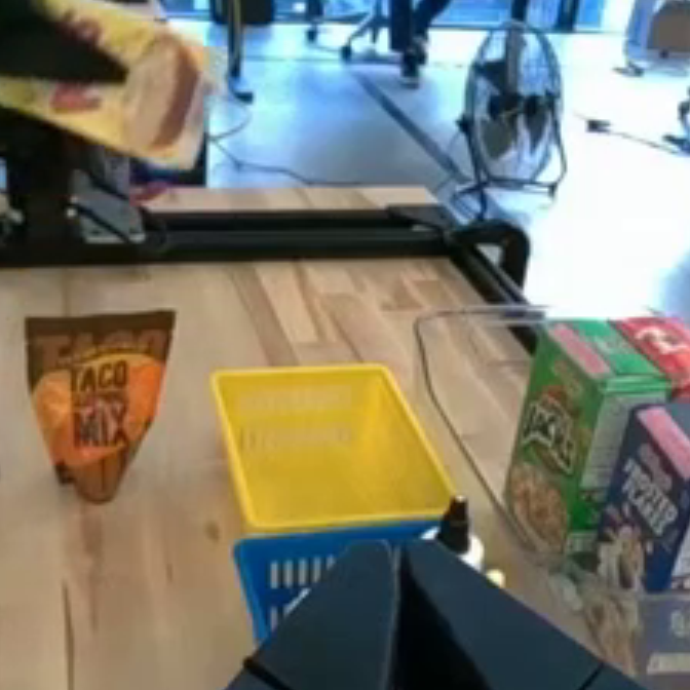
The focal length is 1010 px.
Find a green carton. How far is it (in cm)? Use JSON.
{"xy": [596, 380], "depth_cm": 49.7}
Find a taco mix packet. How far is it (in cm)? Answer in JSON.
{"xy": [97, 355], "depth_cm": 54.6}
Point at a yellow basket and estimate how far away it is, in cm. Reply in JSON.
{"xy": [331, 454], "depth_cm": 63.2}
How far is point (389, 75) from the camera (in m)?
4.32
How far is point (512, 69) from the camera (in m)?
3.42
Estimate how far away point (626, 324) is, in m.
0.55
